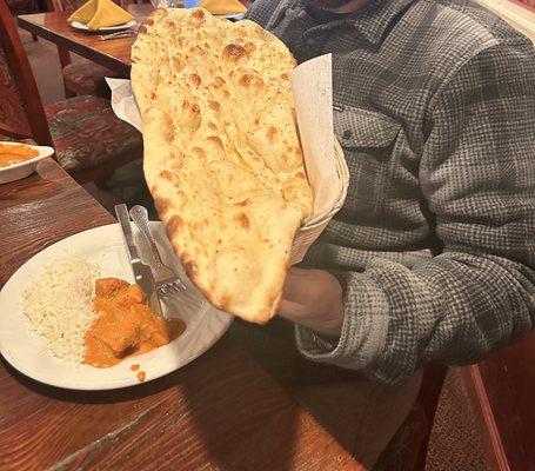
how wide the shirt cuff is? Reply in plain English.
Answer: Somewhere near 113 mm.
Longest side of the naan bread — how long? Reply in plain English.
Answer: Around 336 mm long.
